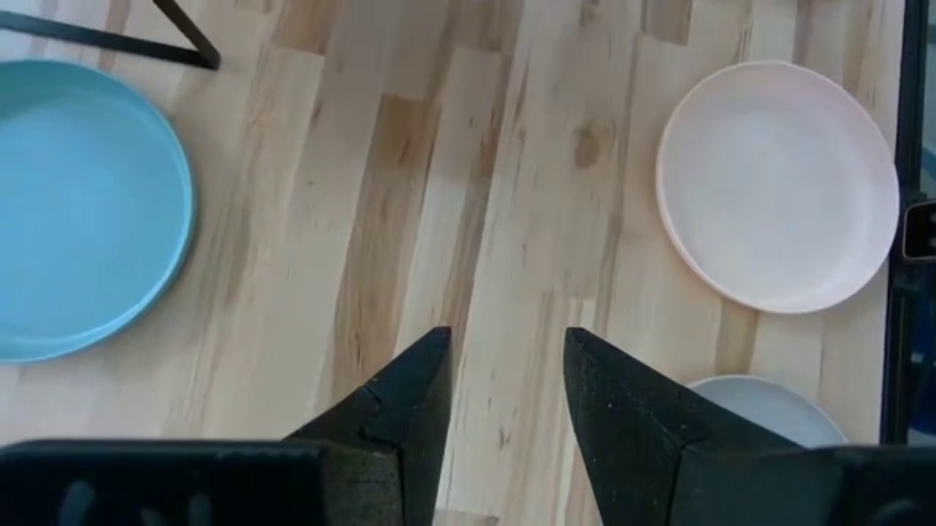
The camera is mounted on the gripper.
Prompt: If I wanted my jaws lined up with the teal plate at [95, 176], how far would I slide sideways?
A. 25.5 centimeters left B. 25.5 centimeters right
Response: A

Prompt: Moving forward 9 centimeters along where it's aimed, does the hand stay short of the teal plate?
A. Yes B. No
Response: A

